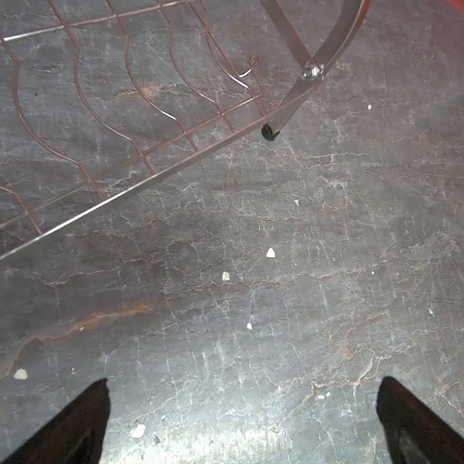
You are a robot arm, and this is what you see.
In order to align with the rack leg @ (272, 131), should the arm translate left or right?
right

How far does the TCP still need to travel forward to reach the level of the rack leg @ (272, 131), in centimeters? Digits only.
22.4

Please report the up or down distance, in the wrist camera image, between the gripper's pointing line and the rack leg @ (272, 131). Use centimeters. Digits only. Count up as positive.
+5.6

